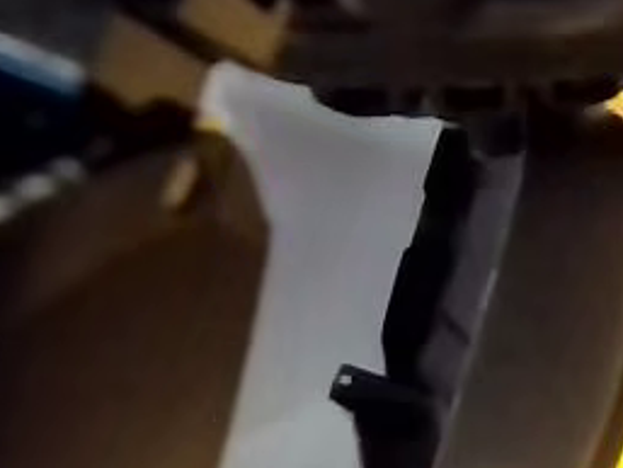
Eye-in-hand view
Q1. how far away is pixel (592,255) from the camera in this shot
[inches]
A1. I'd estimate 5.3 inches.

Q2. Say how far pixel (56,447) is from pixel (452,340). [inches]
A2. I get 5.2 inches.

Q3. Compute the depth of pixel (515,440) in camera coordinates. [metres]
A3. About 0.141 metres from the camera.

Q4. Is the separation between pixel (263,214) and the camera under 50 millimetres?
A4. Nope.

